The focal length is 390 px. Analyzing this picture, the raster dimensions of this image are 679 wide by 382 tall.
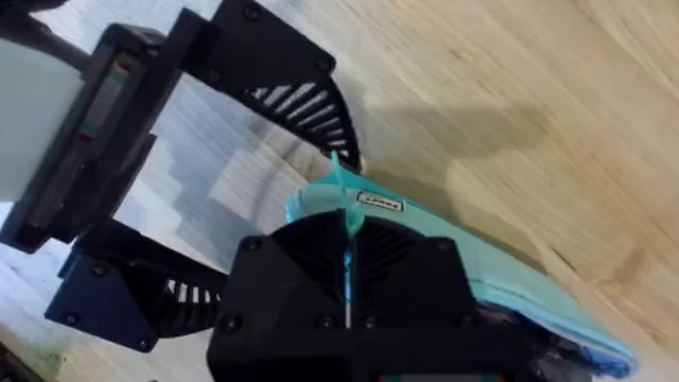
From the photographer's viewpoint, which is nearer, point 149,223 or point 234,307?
point 234,307

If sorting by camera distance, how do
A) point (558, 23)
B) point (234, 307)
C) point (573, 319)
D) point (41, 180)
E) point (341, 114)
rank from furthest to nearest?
1. point (558, 23)
2. point (573, 319)
3. point (341, 114)
4. point (41, 180)
5. point (234, 307)

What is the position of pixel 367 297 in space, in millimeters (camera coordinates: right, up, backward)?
(7, -36, -124)

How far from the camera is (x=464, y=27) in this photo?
28.6 cm

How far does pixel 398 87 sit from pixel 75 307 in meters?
0.240

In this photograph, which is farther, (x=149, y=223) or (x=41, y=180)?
(x=149, y=223)

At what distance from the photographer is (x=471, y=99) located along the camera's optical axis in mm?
290

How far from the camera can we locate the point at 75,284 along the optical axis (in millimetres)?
181

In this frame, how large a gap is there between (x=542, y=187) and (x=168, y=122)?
0.293 metres

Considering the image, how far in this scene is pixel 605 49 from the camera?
28.1cm

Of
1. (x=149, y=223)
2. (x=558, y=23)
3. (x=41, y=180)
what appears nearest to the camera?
(x=41, y=180)

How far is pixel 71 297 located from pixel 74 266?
0.056 feet

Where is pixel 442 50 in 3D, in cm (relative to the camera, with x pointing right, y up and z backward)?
(7.3, 10.0, -28.8)

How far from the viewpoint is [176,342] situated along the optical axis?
32.6 centimetres

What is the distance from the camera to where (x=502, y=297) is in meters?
0.219

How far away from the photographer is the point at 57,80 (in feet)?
0.432

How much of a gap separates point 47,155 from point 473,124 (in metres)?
0.257

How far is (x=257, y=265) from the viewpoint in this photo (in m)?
0.132

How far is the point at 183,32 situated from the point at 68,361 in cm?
33.5

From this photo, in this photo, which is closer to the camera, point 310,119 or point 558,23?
point 310,119

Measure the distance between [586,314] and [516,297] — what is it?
0.046m

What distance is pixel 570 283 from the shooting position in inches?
11.75

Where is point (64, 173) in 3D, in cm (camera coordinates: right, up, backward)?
(-10.5, 0.4, -14.5)
